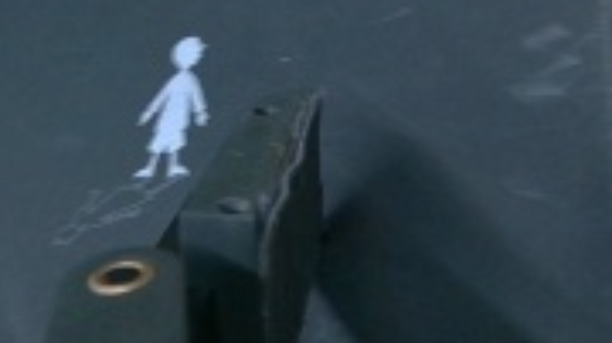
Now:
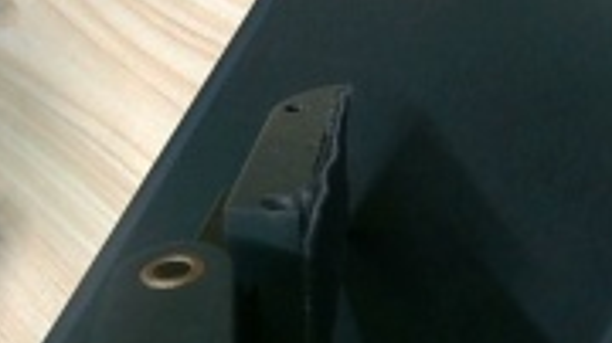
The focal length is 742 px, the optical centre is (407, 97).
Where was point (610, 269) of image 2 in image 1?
on the gripper
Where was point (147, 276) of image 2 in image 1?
on the gripper
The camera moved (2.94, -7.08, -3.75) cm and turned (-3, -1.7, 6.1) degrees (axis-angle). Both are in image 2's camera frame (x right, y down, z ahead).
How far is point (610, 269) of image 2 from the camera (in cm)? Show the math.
In image 1: it moves with the camera, so can't triangulate
Depth by eye ≈ 7.6 cm
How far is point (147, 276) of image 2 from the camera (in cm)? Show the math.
In image 1: it moves with the camera, so can't triangulate
Depth by eye ≈ 6.9 cm
